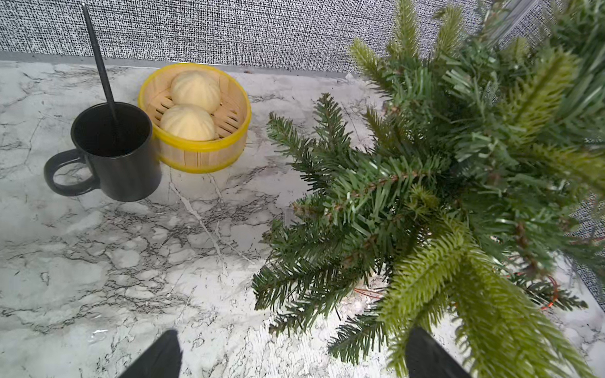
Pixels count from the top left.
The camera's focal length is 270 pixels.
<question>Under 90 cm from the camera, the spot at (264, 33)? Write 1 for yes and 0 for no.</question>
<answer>1</answer>
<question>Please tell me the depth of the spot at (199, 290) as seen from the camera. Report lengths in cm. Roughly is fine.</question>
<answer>34</answer>
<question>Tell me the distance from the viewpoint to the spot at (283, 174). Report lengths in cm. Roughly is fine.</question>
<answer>46</answer>
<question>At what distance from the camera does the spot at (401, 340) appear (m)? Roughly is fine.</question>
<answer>0.08</answer>
